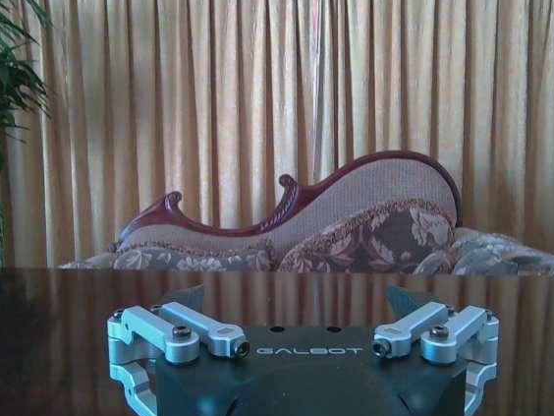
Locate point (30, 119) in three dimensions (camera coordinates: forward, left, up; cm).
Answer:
(247.4, 159.9, 57.5)

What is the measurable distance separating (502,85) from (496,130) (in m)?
0.267

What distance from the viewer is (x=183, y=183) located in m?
2.427

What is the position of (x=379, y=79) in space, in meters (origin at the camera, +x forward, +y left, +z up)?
(2.314, -0.622, 0.780)

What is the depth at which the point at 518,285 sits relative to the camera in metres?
0.579

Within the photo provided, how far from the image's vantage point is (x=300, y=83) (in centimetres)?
231.8

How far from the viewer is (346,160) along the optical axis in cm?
234.1

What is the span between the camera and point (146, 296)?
0.556m

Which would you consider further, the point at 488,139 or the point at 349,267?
the point at 488,139

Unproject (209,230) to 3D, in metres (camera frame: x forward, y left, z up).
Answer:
(1.890, 0.330, -0.111)

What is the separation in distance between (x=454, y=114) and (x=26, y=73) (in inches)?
92.79

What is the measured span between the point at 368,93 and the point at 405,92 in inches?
8.54

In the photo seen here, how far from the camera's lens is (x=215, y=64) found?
2363 millimetres

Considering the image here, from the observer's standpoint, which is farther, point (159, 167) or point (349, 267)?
point (159, 167)

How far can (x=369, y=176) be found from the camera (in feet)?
5.824

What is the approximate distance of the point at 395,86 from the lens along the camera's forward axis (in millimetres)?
2293

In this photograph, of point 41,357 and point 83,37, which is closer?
point 41,357

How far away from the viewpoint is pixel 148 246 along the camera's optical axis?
168.2cm

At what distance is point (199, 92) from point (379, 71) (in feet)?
3.631

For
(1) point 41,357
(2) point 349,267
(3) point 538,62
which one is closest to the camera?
(1) point 41,357

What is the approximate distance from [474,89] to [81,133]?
2.459 metres

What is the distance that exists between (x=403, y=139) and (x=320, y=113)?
20.73 inches

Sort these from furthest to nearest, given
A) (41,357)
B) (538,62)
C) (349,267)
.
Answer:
(538,62), (349,267), (41,357)
